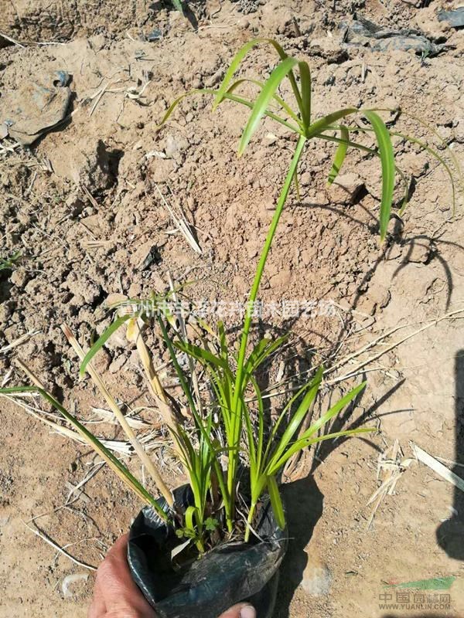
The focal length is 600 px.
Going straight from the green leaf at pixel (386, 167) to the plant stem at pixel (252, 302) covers 18.3 centimeters.
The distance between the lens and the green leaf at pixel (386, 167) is 41.1 centimeters.
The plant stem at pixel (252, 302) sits 54.3 centimeters from the camera.
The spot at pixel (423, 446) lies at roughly 79.9 centimeters from the camera.
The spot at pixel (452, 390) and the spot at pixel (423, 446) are 8.6 centimeters apart.
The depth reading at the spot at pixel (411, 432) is 81.1 centimeters.
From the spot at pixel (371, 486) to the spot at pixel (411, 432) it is 9.4 centimeters.
